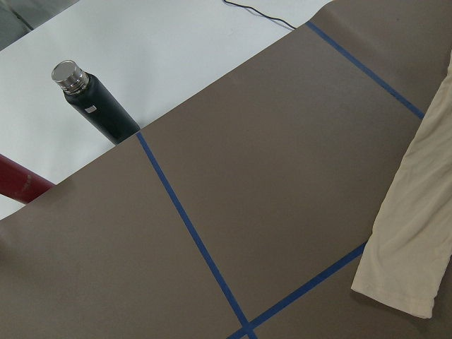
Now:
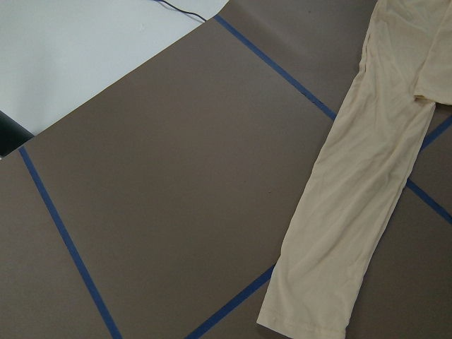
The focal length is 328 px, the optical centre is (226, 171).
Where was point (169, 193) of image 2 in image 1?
[268, 176]
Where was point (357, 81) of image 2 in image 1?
[445, 84]
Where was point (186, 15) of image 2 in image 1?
[271, 20]
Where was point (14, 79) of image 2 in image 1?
[118, 75]
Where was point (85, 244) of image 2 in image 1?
[196, 214]
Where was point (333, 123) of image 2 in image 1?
[422, 121]
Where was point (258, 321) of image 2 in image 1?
[352, 287]
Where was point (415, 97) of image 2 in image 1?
out of view
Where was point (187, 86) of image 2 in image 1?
[282, 84]
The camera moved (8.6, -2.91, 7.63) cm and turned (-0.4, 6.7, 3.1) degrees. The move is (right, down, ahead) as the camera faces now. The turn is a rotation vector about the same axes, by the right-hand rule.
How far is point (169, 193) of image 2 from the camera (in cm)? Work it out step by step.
In image 1: (268, 176)
Lens distortion: small
Without the rotation = (268, 176) rotated by (0.4, -6.7, -3.1) degrees = (230, 172)
Parallax in x = 230 - 169 = 61 px
Pixels from centre = 230 - 226 = 4 px
Depth = (focal length * move right - pixels from centre * move ahead) / parallax = (328 * 8.6 - 4 * 7.63) / 61 = (2820.8 - 30.52) / 61 = 2790.28 / 61 = 45.7 cm
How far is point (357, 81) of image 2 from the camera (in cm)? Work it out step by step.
In image 1: (445, 84)
Lens distortion: small
Without the rotation = (445, 84) rotated by (0.4, -6.7, -3.1) degrees = (389, 77)
Parallax in x = 389 - 357 = 32 px
Pixels from centre = 389 - 226 = 163 px
Depth = (focal length * move right - pixels from centre * move ahead) / parallax = (328 * 8.6 - 163 * 7.63) / 32 = (2820.8 - 1243.69) / 32 = 1577.11 / 32 = 49.3 cm
